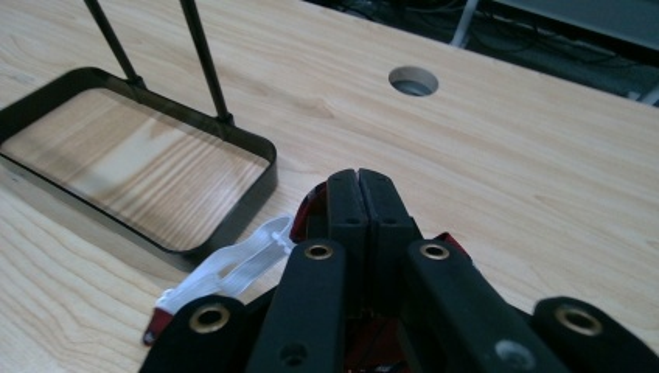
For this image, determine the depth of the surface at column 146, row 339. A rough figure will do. About 0.18 m from the camera.
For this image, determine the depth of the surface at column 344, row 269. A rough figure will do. About 0.07 m from the camera.
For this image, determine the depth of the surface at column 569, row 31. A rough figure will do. About 1.61 m from the camera.
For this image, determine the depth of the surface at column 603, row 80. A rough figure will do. About 1.49 m from the camera.
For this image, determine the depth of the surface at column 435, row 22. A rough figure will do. About 1.70 m from the camera.
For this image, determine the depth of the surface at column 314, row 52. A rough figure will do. About 0.36 m from the camera.
